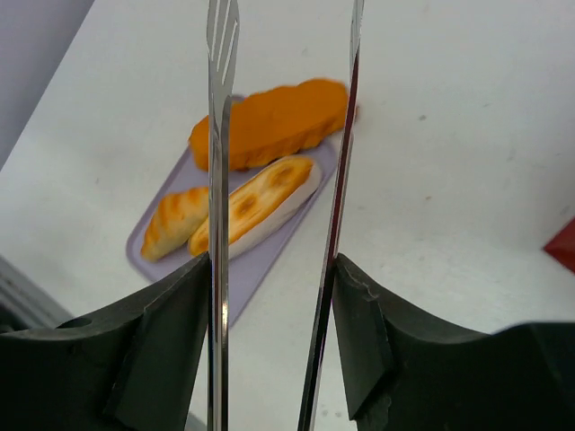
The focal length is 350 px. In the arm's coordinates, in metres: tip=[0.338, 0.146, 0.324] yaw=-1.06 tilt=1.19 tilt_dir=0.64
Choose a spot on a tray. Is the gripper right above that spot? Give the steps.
Tray: pixel (250, 267)
Going straight down, the gripper lands at: (361, 301)
Offset right in the picture ≈ -0.148 m
Offset up in the picture ≈ 0.049 m
Picture right, in the arm's axes = (cos(yaw), sin(yaw)) = (cos(-1.06), sin(-1.06)) = (0.489, -0.872)
Picture up, in the arm's axes = (-sin(yaw), cos(yaw)) = (0.872, 0.489)
Move = offset right × picture right + offset up × picture up = -0.148 × (0.489, -0.872) + 0.049 × (0.872, 0.489) = (-0.030, 0.153) m
Target = tip + move = (0.338, 0.146) + (-0.030, 0.153) = (0.308, 0.299) m
Length of the move = √((-0.030)² + 0.153²) = 0.156 m
Lined up (within 0.02 m)? 0.156 ≥ 0.02, so no
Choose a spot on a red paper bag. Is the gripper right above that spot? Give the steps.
Red paper bag: pixel (560, 247)
Going straight down, the gripper lands at: (361, 301)
Offset right in the picture ≈ 0.205 m
Offset up in the picture ≈ 0.049 m
Picture right, in the arm's axes = (cos(yaw), sin(yaw)) = (cos(-1.06), sin(-1.06)) = (0.489, -0.872)
Picture up, in the arm's axes = (-sin(yaw), cos(yaw)) = (0.872, 0.489)
Move = offset right × picture right + offset up × picture up = 0.205 × (0.489, -0.872) + 0.049 × (0.872, 0.489) = (0.143, -0.155) m
Target = tip + move = (0.338, 0.146) + (0.143, -0.155) = (0.481, -0.009) m
Length of the move = √(0.143² + (-0.155)²) = 0.211 m
Lined up (within 0.02 m)? 0.211 ≥ 0.02, so no
